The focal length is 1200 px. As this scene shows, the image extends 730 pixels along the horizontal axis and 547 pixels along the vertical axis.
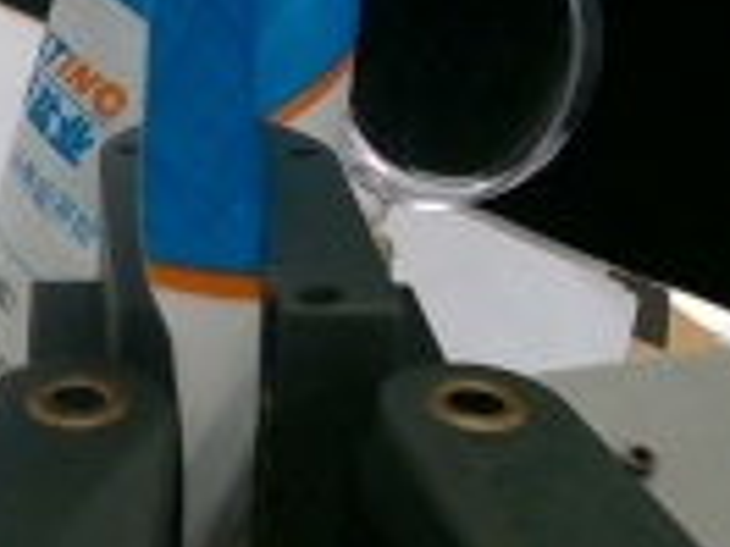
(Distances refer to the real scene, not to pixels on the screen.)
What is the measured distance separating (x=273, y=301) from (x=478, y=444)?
0.064ft

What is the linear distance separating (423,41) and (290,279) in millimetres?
239

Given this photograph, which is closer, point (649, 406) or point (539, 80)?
point (649, 406)

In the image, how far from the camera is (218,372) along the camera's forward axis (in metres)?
0.086

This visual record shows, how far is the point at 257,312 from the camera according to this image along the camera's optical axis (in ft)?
0.289

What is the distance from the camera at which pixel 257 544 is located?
0.288 feet

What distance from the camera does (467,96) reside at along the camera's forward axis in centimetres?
31.4

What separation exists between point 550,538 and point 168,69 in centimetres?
4.0

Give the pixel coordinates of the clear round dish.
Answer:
(472,41)

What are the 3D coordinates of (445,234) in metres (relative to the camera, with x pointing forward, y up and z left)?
(0.520, 0.016, -0.031)

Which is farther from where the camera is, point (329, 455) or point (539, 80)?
point (539, 80)

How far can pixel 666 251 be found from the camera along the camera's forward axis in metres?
1.522

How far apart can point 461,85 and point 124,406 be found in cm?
24.8

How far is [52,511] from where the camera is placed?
0.065 meters

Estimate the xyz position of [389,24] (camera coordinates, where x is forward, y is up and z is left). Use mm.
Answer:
(321, 65, -5)

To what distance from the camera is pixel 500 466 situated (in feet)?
0.243

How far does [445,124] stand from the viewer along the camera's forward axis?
317mm

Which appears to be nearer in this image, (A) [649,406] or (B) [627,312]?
(A) [649,406]
